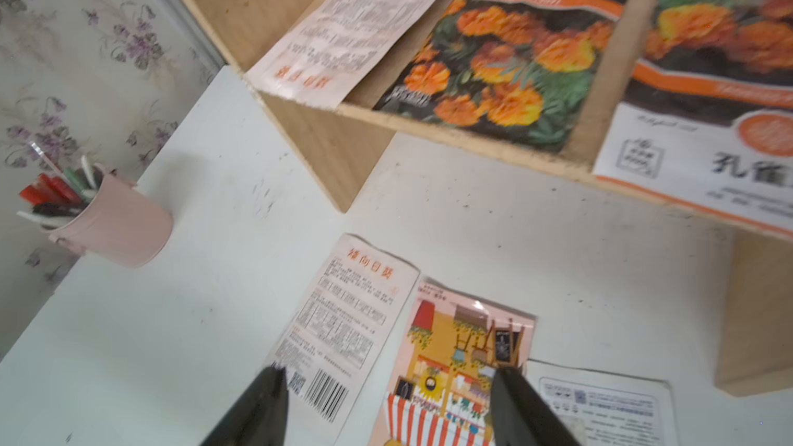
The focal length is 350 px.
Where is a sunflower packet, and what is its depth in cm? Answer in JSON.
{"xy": [499, 77], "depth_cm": 19.4}
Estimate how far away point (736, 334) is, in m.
0.264
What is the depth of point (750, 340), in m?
0.245
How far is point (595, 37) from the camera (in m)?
0.196
